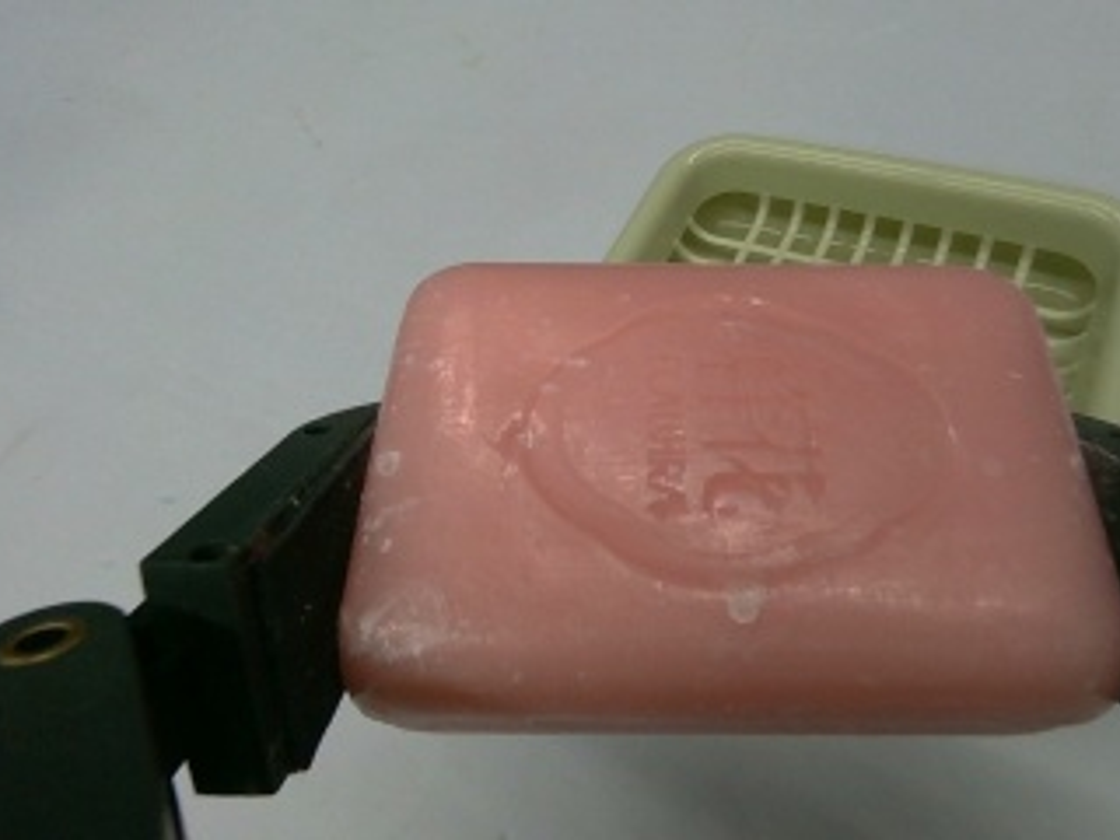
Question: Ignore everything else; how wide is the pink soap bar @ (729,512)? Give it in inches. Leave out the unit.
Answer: 1.9

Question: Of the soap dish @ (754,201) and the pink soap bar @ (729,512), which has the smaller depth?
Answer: pink soap bar

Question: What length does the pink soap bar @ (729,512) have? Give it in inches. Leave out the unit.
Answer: 2.8

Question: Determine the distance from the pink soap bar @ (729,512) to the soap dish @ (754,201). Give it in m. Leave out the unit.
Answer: 0.161

